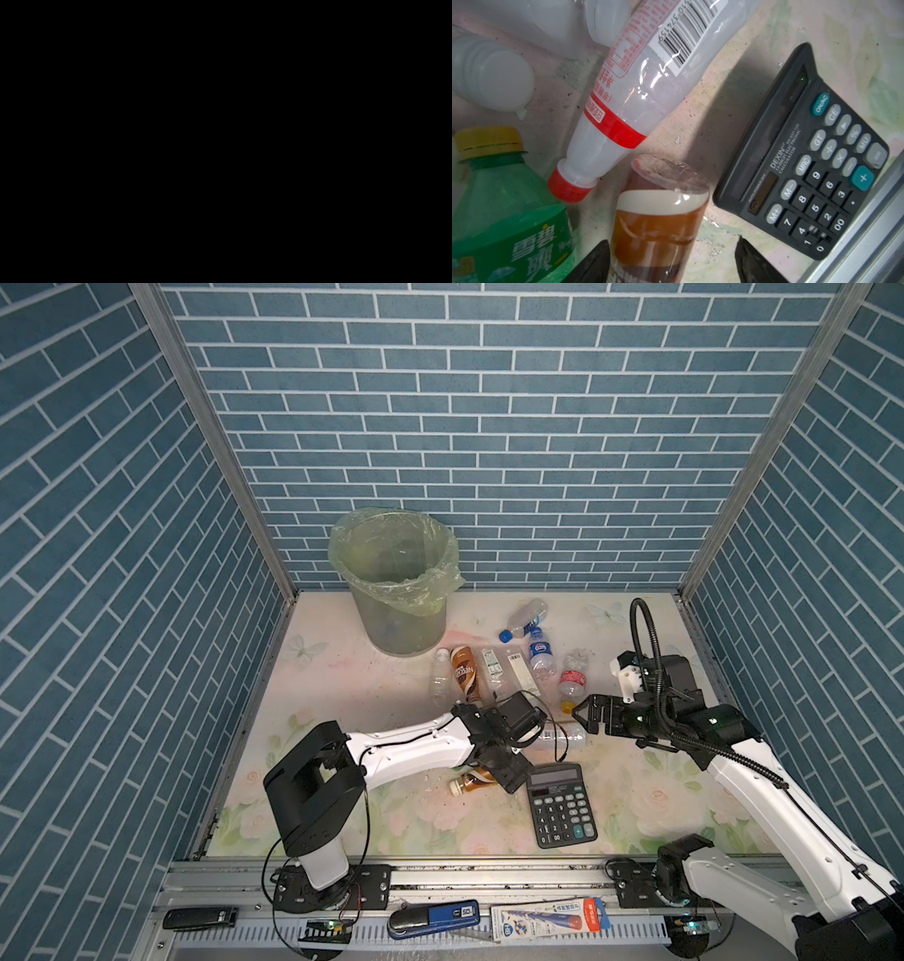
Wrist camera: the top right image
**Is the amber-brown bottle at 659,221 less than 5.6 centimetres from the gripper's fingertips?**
Yes

